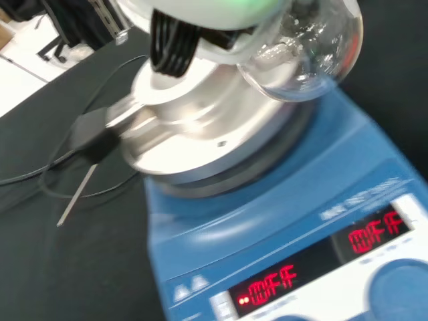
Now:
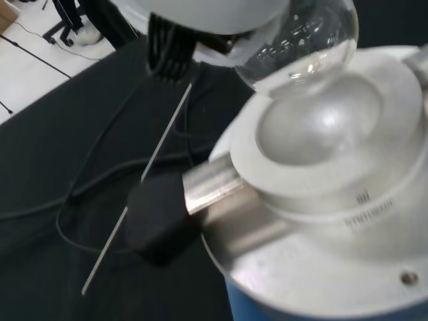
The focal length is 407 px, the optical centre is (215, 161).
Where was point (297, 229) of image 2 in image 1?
[176, 132]
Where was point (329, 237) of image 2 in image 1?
[190, 132]
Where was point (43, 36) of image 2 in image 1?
[37, 53]
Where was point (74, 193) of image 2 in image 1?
[55, 163]
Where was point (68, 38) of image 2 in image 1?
[61, 55]
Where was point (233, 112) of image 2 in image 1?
hidden
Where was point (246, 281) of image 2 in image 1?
[144, 164]
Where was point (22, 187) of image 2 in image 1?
[13, 164]
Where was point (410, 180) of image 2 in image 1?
[230, 94]
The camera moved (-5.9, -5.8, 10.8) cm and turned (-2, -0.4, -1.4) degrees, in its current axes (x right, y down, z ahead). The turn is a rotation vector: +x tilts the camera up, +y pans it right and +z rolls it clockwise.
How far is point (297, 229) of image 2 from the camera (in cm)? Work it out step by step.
Match in image 1: (176, 132)
Lens distortion: small
With the camera's turn undone = (176, 132) rotated by (2, 0.4, 1.4) degrees = (180, 117)
Parallax in x = 180 − 297 = -117 px
Pixels from centre = 180 − 215 = -35 px
Depth = (focal length × move right − pixels from centre × move ahead) ÷ parallax = (407 × (-5.9) − (-35) × 10.8) ÷ (-117) = (-2401.3 − (-378)) ÷ (-117) = -2023.3 ÷ (-117) = 17.3 cm
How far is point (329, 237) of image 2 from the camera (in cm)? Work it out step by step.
Match in image 1: (190, 132)
Lens distortion: small
With the camera's turn undone = (190, 132) rotated by (2, 0.4, 1.4) degrees = (194, 117)
Parallax in x = 194 − 329 = -135 px
Pixels from centre = 194 − 215 = -21 px
Depth = (focal length × move right − pixels from centre × move ahead) ÷ parallax = (407 × (-5.9) − (-21) × 10.8) ÷ (-135) = (-2401.3 − (-226.8)) ÷ (-135) = -2174.5 ÷ (-135) = 16.1 cm
